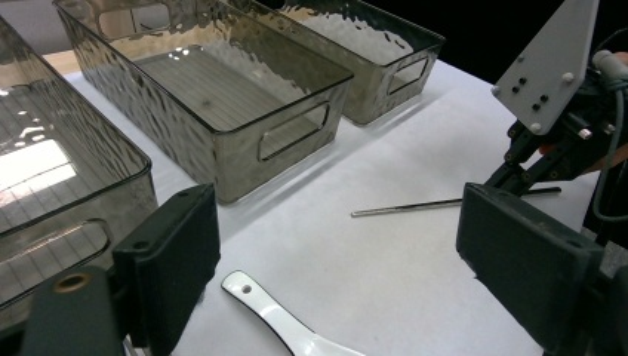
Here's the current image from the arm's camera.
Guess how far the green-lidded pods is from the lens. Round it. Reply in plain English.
I can't see the green-lidded pods here.
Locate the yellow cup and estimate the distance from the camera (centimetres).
No yellow cup in view, so I can't say.
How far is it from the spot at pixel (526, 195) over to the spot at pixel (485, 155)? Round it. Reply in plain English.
My estimate is 6 centimeters.
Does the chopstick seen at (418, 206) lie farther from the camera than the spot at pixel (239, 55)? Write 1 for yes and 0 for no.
0
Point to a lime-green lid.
I can't spot any lime-green lid.
